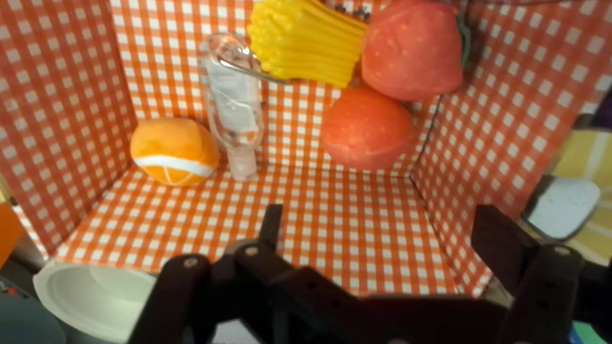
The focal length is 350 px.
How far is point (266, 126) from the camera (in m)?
0.254
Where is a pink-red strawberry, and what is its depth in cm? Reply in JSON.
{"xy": [411, 49], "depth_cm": 16.8}
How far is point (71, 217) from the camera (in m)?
0.216
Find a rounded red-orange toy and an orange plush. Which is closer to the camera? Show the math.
Rounded red-orange toy: pixel (367, 129), depth ≈ 20.0 cm
Orange plush: pixel (174, 152), depth ≈ 22.3 cm
Compare the depths: 20.0 < 22.3
Closer to the camera: rounded red-orange toy
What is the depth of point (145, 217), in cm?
23.0
